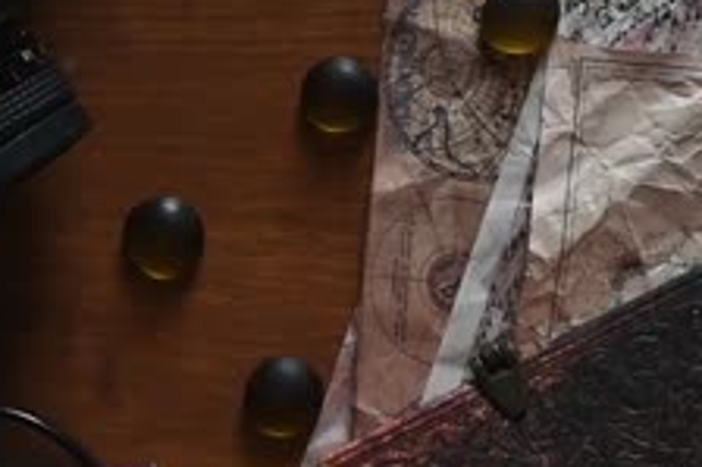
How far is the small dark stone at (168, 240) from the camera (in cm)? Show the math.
Endpoints: (164, 195), (163, 285)
True span ≈ 3.3 cm
Span in the image = sqrt((164 - 163)^2 + (285 - 195)^2) = 90 px
Focal length ≈ 2160 px
Depth = focal length * true span / span in the image = 2160 * 3.3 / 90 = 79.2 cm
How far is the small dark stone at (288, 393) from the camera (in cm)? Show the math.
Endpoints: (283, 355), (283, 441)
True span ≈ 3.2 cm
Span in the image = 441 - 355 = 86 px
Depth = focal length * true span / span in the image = 2160 * 3.2 / 86 = 80.4 cm
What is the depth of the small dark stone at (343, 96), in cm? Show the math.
Endpoints: (339, 55), (339, 137)
True span ≈ 3.0 cm
Span in the image = 137 - 55 = 82 px
Depth = focal length * true span / span in the image = 2160 * 3.0 / 82 = 79.0 cm
